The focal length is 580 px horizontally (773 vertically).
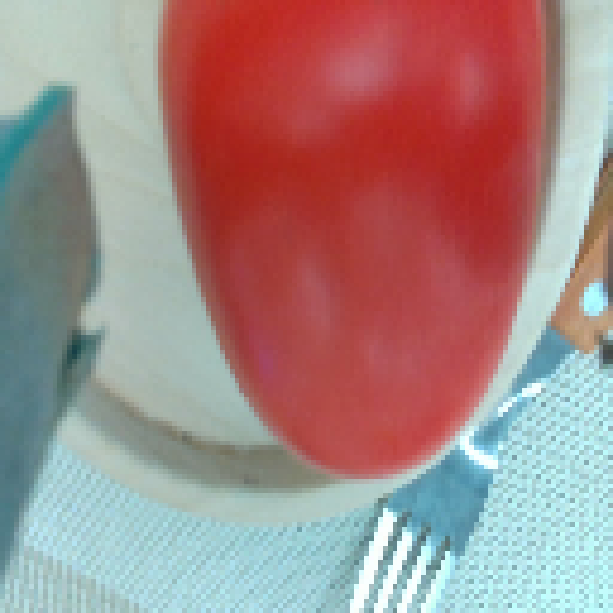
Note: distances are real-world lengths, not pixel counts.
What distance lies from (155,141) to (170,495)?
2.17 inches

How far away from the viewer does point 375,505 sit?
14.4cm

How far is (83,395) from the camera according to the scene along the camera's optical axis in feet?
0.396

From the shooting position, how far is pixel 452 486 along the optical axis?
5.36 inches

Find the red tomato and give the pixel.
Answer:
[361,217]

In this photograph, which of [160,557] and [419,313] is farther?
[160,557]

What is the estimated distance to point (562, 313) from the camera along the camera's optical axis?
111 mm

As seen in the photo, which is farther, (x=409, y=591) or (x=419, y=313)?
(x=409, y=591)

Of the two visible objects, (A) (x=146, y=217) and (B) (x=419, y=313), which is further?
(A) (x=146, y=217)

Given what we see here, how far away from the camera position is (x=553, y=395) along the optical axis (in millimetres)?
133

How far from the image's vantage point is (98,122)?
10.3 centimetres

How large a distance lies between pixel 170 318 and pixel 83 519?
0.170 ft

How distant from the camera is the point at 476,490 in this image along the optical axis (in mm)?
137

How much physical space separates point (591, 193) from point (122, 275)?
0.276ft

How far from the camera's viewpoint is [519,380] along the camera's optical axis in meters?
0.126

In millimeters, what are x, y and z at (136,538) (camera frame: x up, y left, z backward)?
(-42, 42, -145)

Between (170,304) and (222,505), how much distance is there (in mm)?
34

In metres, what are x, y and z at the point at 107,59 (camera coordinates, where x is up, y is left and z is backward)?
(0.032, 0.033, -0.099)
